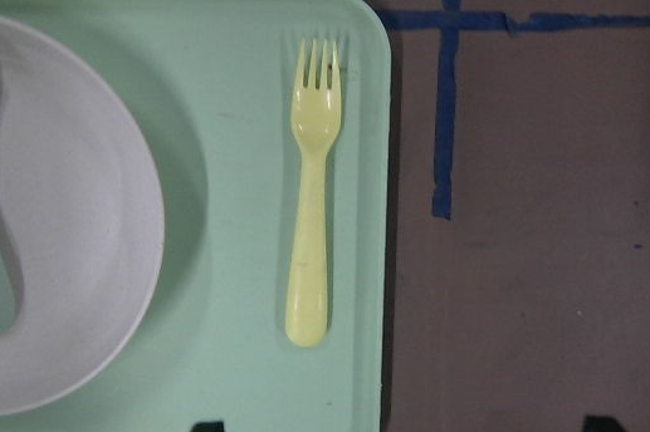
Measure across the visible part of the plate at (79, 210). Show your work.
True span ≈ 17.9 cm
Edges: (58, 43), (58, 397)
Apparent span = 397 - 43 = 354 px
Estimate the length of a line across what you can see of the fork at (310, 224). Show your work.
True span ≈ 15.7 cm
Edges: (305, 346), (319, 45)
Apparent span = √((319 - 305)² + (346 - 45)²) = 301 px
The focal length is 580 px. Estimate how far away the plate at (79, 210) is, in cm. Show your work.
Distance from the camera = focal length · true span / apparent span = 580 · 17.9 / 354 = 29.3 cm
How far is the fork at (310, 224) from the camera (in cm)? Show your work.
Distance from the camera = focal length · true span / apparent span = 580 · 15.7 / 301 = 30.3 cm
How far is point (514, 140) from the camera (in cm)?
30.3
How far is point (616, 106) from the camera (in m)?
0.303
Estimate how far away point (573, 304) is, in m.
0.318
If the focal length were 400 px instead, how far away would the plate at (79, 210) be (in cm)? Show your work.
Distance from the camera = focal length · true span / apparent span = 400 · 17.9 / 354 = 20.2 cm
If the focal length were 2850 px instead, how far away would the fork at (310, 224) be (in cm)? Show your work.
Distance from the camera = focal length · true span / apparent span = 2850 · 15.7 / 301 = 148.7 cm
